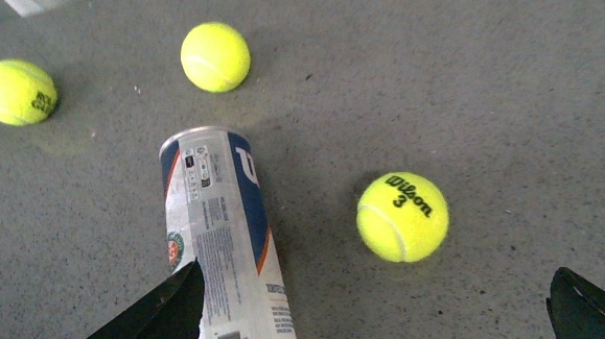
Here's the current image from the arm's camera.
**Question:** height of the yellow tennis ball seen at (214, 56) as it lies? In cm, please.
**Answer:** It stands 5.9 centimeters high.

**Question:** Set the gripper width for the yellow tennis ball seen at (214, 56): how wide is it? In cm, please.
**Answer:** Best guess: 6.6 centimeters.

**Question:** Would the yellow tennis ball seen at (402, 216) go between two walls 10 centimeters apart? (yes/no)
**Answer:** Yes

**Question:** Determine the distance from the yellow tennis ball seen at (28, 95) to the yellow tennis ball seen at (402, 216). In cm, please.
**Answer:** My estimate is 41.4 centimeters.

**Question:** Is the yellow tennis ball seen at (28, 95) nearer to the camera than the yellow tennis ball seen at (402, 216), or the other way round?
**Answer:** The yellow tennis ball seen at (402, 216) sits closer.

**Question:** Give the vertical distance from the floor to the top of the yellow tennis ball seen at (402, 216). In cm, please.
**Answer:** It reaches 5.8 centimeters.

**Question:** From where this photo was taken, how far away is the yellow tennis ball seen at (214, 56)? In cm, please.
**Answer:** Roughly 40.3 centimeters.

